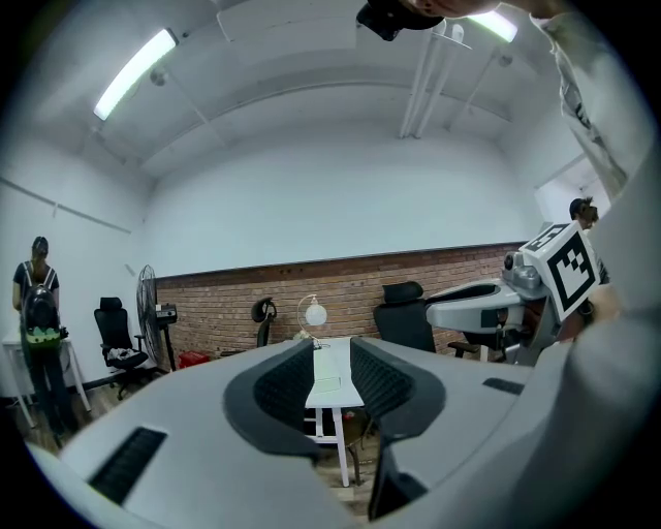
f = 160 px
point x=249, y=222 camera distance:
131.1 centimetres
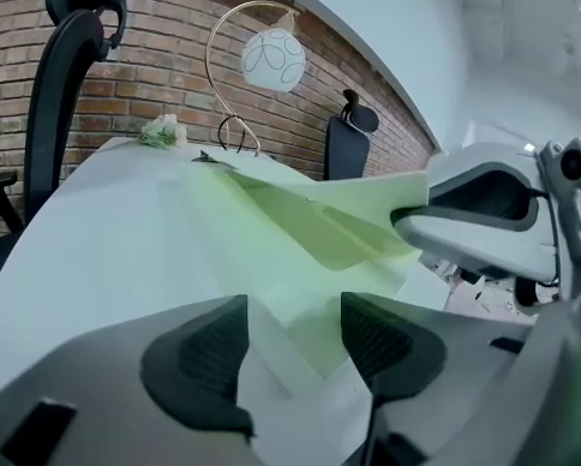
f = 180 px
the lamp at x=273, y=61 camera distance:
24.1 centimetres
